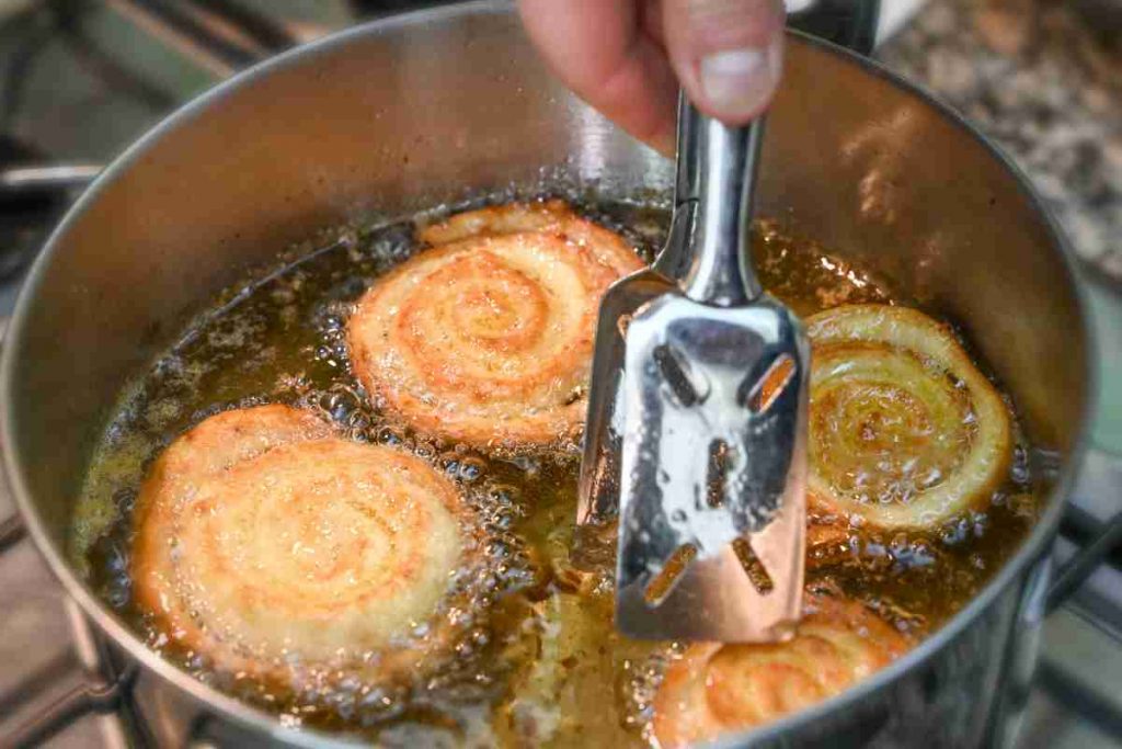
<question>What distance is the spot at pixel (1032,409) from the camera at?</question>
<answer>The spot at pixel (1032,409) sits about 58.4 cm away.</answer>
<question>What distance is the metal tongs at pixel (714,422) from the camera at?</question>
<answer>The metal tongs at pixel (714,422) sits about 48.3 cm away.</answer>
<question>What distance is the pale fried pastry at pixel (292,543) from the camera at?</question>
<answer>The pale fried pastry at pixel (292,543) sits about 53.3 cm away.</answer>
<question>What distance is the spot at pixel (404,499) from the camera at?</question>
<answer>The spot at pixel (404,499) sits about 54.7 cm away.</answer>
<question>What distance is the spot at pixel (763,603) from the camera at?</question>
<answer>The spot at pixel (763,603) sits about 48.7 cm away.</answer>
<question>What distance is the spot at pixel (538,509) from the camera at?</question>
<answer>The spot at pixel (538,509) sits about 56.0 cm away.</answer>
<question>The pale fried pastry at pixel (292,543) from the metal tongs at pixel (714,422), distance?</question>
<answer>Close to 12.6 cm.</answer>
